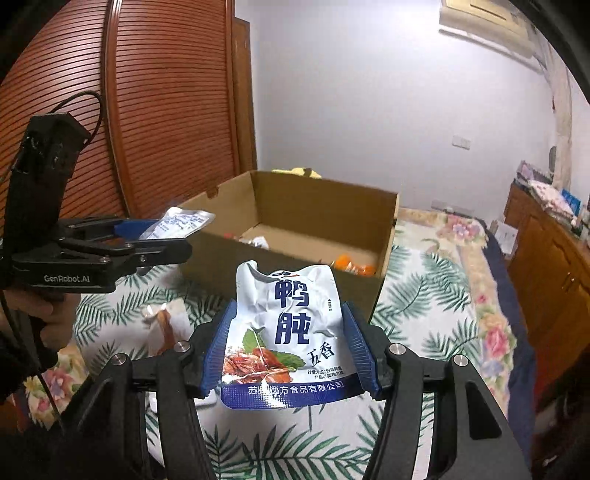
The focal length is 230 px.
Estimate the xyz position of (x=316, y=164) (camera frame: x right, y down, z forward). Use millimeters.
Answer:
(271, -788, 2117)

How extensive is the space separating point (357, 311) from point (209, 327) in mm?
71

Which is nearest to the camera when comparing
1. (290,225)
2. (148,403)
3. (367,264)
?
(148,403)

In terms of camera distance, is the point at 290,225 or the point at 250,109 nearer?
the point at 290,225

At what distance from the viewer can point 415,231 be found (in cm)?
101.7

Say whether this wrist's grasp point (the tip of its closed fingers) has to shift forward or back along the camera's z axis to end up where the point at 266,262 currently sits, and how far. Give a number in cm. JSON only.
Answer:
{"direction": "forward", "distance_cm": 10.3}

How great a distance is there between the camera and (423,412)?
166mm

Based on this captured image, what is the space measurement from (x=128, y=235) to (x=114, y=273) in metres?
0.10

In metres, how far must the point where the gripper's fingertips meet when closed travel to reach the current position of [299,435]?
0.16

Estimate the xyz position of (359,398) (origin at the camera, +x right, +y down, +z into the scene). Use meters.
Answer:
(0.077, 0.167, 0.198)

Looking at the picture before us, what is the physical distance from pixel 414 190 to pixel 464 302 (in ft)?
5.99

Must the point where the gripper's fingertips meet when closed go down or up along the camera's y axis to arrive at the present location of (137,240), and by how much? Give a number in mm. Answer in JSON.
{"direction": "up", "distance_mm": 40}

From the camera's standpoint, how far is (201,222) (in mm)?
182

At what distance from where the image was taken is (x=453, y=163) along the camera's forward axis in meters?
1.48

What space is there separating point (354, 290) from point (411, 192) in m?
2.00

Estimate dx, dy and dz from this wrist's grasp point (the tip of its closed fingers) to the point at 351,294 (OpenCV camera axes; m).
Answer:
(0.058, 0.010, 0.074)

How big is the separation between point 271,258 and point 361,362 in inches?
6.15

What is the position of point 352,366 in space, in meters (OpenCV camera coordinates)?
(0.031, 0.059, 0.097)

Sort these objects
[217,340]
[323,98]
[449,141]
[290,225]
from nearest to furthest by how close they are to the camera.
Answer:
[217,340], [290,225], [449,141], [323,98]

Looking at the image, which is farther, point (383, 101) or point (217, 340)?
point (383, 101)

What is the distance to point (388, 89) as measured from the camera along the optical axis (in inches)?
56.14

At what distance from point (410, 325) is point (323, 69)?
2.12 meters

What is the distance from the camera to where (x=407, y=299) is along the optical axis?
31.5 centimetres

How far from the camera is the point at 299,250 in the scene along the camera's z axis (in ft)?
1.42

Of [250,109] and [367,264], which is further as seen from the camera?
[250,109]

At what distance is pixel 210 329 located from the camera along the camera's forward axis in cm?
8.9

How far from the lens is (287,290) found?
0.12 meters
